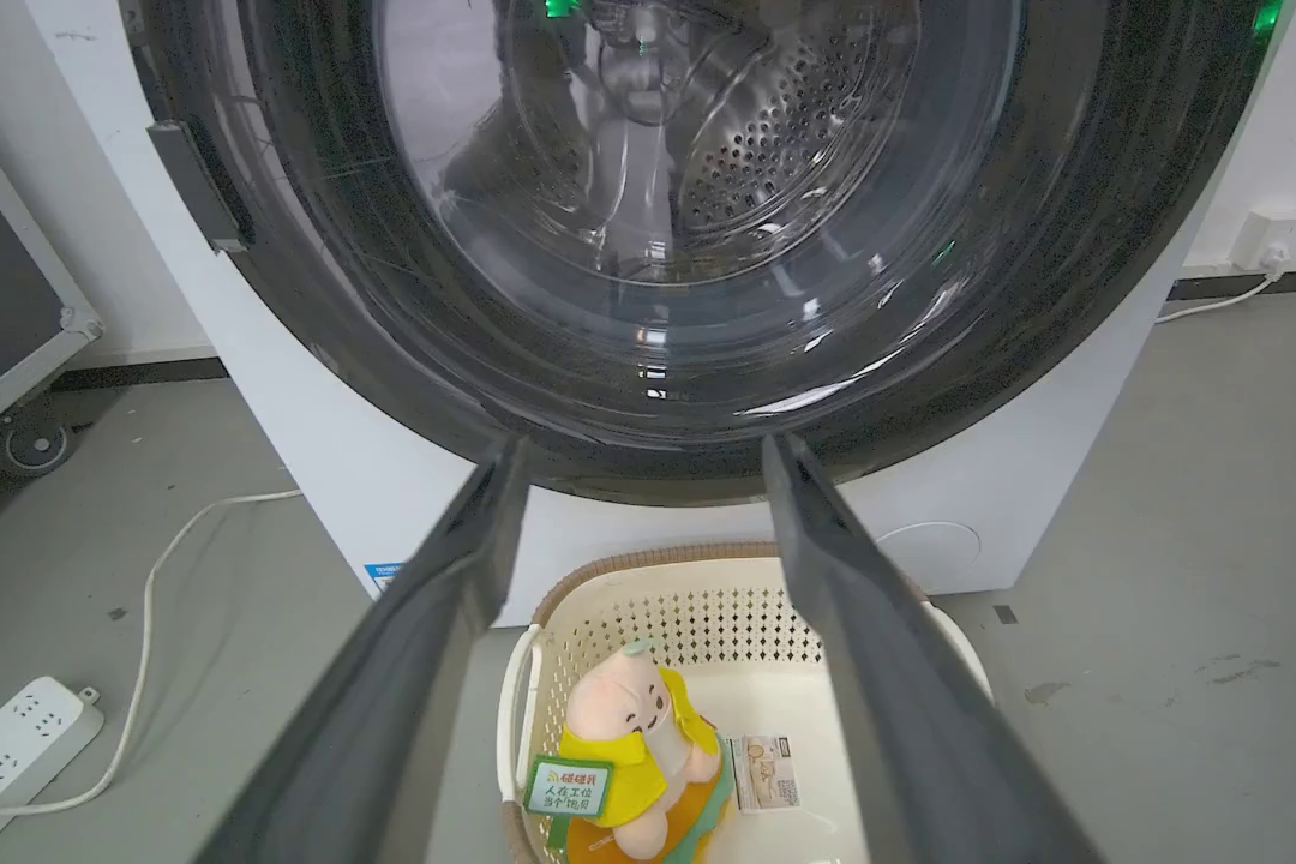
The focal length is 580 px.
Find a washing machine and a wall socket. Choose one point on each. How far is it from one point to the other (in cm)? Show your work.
Washing machine: at (639, 232), depth ≈ 36.5 cm
Wall socket: at (1278, 226), depth ≈ 84.6 cm
Gap across the image ≈ 99.4 cm
Depth gap = 84.6 − 36.5 = 48.1 cm
Straight-line distance = √(gap across the image² + depth gap²) = √(99.4² + 48.1²) = 110.4 cm
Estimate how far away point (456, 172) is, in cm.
31.5
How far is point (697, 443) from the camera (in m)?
0.369
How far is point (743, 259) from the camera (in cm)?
37.4
